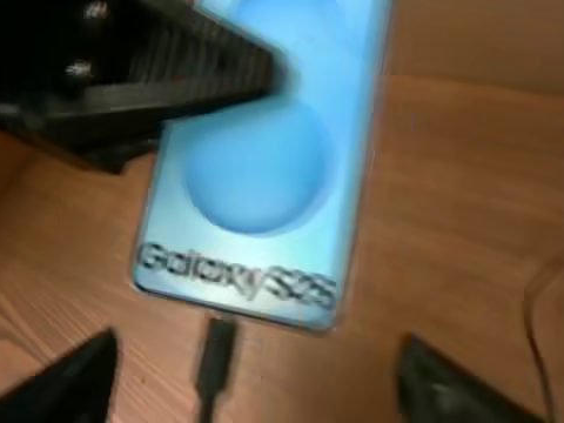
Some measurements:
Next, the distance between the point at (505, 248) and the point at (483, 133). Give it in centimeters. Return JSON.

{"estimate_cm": 16.1}

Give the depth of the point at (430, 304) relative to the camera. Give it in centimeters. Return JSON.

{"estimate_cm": 41.9}

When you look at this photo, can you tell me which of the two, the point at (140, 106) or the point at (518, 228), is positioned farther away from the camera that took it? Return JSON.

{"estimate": "point at (518, 228)"}

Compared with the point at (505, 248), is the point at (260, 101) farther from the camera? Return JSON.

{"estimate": false}

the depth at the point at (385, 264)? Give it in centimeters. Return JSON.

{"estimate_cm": 45.1}

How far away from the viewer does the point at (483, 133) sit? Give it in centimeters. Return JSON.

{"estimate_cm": 50.5}

